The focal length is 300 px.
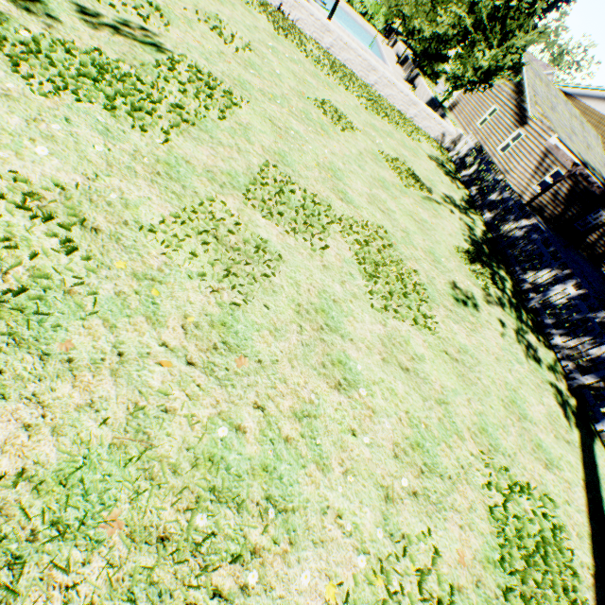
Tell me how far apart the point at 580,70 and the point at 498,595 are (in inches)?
3905

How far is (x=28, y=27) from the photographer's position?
3.91 meters

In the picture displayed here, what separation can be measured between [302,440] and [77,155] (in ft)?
12.3

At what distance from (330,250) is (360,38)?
126 ft

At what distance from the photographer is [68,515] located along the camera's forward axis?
1781 mm

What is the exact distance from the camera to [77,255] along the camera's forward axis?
8.66ft

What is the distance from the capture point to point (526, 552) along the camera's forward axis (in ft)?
11.5

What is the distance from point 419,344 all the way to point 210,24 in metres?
9.07

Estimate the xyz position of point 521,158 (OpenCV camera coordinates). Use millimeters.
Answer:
(13689, -9017, 18922)

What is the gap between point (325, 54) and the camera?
1295 centimetres

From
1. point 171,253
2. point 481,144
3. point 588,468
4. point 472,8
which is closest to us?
point 171,253

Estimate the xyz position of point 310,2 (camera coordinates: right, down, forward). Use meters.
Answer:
(0.51, -19.13, 19.28)

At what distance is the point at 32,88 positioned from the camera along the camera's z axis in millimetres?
3398

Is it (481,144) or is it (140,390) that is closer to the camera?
(140,390)

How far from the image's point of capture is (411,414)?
3.77 meters

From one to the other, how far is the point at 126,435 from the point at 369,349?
9.37ft

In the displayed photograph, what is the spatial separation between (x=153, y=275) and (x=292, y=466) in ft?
7.17

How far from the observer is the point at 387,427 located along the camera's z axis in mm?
3441

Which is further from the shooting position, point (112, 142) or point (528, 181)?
point (528, 181)

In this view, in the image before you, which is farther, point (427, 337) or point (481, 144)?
point (481, 144)

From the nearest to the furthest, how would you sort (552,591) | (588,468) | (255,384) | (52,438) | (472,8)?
(52,438)
(255,384)
(552,591)
(588,468)
(472,8)

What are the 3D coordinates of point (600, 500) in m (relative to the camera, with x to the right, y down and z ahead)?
(4.96, 3.29, 5.03)

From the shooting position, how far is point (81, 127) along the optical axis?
11.4 ft
